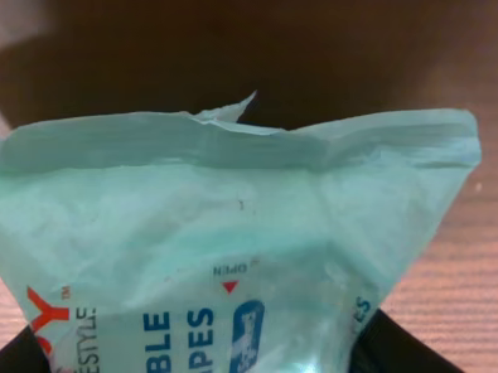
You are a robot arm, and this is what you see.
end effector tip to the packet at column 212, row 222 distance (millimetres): 39
